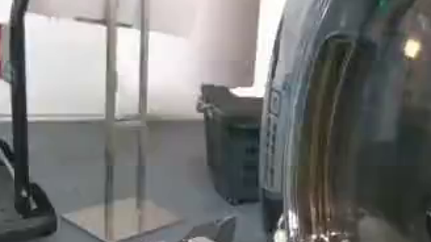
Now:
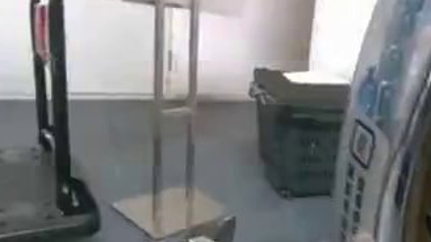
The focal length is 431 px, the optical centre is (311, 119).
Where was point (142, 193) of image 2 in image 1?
[94, 204]
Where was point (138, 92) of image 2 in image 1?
[90, 113]
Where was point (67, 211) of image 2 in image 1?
[26, 214]
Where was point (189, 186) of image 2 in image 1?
[141, 196]
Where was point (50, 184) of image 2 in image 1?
[5, 192]
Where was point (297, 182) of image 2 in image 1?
[245, 188]
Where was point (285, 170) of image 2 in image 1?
[234, 177]
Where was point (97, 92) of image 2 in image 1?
[42, 113]
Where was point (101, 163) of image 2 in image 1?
[50, 179]
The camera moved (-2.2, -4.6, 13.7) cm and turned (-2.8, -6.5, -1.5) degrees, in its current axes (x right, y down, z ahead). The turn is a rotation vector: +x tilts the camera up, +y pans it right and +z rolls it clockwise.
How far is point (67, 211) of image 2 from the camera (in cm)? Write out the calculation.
In image 1: (26, 214)
Lens distortion: small
Without the rotation = (26, 214) rotated by (2.8, 6.5, 1.5) degrees = (92, 180)
Shift in y = 180 - 211 = -31 px
Pixels from centre = 180 - 119 = 61 px
Depth = (focal length × move down - pixels from centre × move ahead) / shift = (431 × (-4.6) - 61 × 13.7) / (-31) = (-1982.6 - 835.7) / (-31) = -2818.3 / (-31) = 90.9 cm
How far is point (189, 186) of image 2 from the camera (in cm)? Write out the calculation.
In image 1: (141, 196)
Lens distortion: small
Without the rotation = (141, 196) rotated by (2.8, 6.5, 1.5) degrees = (195, 168)
Shift in y = 168 - 186 = -18 px
Pixels from centre = 168 - 119 = 49 px
Depth = (focal length × move down - pixels from centre × move ahead) / shift = (431 × (-4.6) - 49 × 13.7) / (-18) = (-1982.6 - 671.3) / (-18) = -2653.9 / (-18) = 147.4 cm
